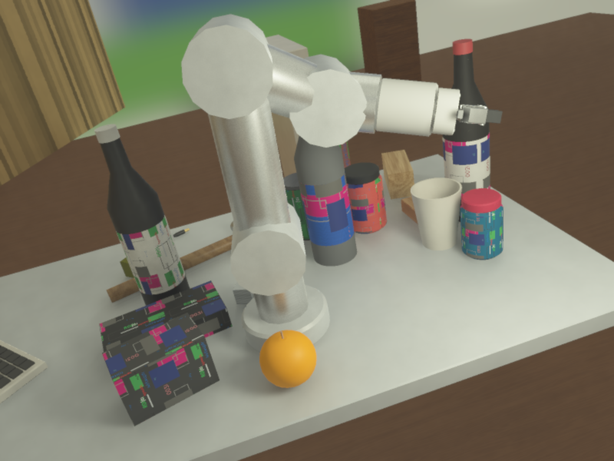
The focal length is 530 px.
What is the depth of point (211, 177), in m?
3.509
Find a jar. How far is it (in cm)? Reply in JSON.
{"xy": [482, 223], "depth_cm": 78.5}
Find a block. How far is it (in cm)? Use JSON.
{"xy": [397, 174], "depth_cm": 103.3}
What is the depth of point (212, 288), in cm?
82.2
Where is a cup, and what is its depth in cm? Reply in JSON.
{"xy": [437, 211], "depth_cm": 82.2}
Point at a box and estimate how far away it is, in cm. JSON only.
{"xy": [161, 367], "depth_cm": 63.8}
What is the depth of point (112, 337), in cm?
75.5
